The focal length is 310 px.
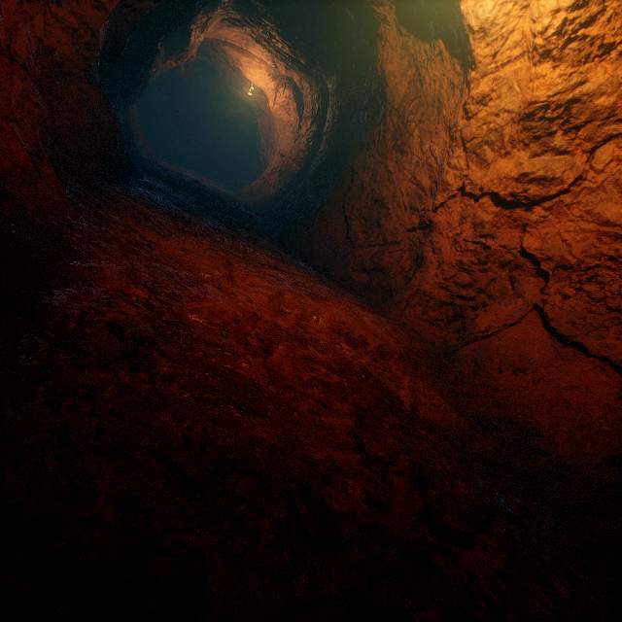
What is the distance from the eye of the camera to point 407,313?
495cm

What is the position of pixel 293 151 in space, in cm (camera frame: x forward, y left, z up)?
(1152, 67, 592)

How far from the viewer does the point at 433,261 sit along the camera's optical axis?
16.4 feet

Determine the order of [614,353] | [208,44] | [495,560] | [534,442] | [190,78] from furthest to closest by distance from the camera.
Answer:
[190,78], [208,44], [614,353], [534,442], [495,560]

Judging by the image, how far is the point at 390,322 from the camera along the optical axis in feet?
15.1

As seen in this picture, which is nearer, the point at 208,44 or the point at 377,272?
the point at 377,272

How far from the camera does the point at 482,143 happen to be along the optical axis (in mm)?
4461

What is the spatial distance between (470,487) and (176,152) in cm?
1873

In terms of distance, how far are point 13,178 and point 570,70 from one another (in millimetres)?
5307

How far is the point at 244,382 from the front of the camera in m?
1.90

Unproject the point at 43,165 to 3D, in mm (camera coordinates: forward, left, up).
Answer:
(2680, 2307, 1252)

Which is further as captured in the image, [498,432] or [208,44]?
[208,44]

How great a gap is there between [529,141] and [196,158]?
16933mm

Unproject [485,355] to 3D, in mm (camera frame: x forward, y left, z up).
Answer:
(3693, -2072, -525)

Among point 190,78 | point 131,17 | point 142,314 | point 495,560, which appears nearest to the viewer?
point 495,560

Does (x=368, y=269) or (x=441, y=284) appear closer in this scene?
(x=441, y=284)

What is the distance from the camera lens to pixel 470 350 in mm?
3891

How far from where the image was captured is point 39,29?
3.07 meters

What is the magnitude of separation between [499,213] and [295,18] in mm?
7296

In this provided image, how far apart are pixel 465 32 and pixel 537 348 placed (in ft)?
13.4

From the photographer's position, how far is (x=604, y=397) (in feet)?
8.32

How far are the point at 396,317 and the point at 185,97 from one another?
54.5 ft

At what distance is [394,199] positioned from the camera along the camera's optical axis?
245 inches
